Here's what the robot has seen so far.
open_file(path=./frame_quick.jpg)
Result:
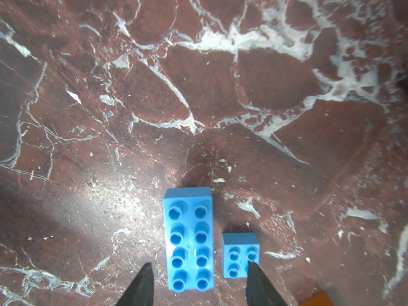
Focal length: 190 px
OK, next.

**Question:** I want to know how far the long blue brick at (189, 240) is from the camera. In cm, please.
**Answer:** I'd estimate 12.6cm.

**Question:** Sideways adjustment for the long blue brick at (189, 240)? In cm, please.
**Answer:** Close to 0.8cm left.

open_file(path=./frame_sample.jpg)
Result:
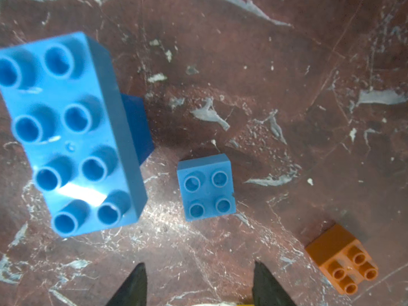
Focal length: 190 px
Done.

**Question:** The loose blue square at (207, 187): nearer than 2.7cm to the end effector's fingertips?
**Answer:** no

